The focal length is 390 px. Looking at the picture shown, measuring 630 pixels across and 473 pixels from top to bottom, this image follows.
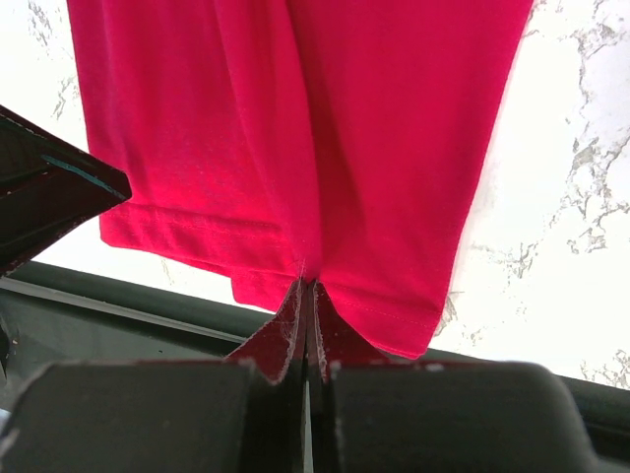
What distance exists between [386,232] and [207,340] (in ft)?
0.43

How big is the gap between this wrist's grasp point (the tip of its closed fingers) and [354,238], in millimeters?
35

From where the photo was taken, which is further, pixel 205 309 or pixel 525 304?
pixel 205 309

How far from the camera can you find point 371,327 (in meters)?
0.18

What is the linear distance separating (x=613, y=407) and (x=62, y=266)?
0.31 metres

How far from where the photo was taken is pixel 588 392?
0.16 metres

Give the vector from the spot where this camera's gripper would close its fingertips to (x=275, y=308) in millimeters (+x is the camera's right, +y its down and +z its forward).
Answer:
(-17, 15, 46)

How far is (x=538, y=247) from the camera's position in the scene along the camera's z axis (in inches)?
5.83

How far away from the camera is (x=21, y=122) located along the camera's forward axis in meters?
0.13

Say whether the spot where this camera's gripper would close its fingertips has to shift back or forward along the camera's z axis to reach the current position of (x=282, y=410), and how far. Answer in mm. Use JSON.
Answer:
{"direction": "back", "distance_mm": 101}

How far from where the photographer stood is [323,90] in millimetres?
152

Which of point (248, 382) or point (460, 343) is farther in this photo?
point (460, 343)

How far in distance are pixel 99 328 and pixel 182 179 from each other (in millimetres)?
136

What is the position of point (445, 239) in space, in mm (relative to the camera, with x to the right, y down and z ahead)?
(54, 1, 156)

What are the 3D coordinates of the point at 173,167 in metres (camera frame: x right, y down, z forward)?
(-0.069, -0.035, 0.189)

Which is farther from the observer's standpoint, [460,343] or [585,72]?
[460,343]

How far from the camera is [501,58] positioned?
0.13 m

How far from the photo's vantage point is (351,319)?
0.595 feet

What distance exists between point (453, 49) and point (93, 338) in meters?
0.27

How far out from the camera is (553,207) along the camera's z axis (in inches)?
5.58

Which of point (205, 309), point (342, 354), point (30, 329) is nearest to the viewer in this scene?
point (342, 354)

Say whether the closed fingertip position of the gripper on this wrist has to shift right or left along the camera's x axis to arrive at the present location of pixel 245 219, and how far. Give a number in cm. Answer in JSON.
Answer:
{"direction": "left", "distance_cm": 3.1}

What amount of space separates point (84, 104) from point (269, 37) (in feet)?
0.35

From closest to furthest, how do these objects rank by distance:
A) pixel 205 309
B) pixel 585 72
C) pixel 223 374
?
pixel 223 374
pixel 585 72
pixel 205 309

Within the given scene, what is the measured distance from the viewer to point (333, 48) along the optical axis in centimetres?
14.6

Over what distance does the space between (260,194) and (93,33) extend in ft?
0.36

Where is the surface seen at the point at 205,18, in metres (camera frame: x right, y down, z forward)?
(-0.045, -0.092, 0.160)
